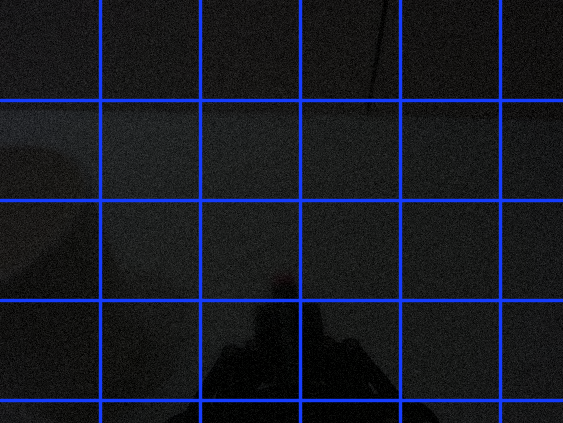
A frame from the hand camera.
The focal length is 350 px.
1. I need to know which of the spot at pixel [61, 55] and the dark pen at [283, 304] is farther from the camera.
The spot at pixel [61, 55].
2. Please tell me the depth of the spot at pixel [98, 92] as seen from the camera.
Approximately 39.5 centimetres.
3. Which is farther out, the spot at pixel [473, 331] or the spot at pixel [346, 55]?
The spot at pixel [346, 55].
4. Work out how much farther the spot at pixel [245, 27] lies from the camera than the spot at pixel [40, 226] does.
Approximately 17.0 centimetres.
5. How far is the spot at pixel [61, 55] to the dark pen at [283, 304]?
Approximately 37.9 centimetres.
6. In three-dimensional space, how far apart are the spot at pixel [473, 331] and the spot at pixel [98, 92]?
Approximately 43.2 centimetres.
